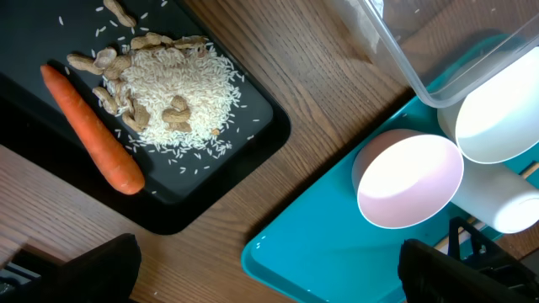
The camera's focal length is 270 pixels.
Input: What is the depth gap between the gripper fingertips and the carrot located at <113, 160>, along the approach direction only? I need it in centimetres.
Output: 15.5 cm
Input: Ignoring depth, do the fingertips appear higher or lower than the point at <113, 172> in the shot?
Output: Lower
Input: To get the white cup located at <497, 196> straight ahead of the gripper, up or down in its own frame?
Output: Down
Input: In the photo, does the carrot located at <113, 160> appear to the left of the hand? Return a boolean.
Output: True
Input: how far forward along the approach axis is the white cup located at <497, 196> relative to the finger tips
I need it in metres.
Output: 0.168 m
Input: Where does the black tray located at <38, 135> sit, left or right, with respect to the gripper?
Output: Left
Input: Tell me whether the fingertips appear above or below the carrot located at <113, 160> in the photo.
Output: Below
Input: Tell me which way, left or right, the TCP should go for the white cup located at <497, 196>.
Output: Right
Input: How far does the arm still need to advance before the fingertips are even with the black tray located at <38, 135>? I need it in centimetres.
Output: 16.2 cm
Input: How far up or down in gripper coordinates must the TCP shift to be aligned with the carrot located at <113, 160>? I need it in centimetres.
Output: 4.7 cm down
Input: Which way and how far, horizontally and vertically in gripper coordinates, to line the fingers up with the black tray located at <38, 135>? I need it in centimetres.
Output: 21.6 cm to the left and 2.4 cm down
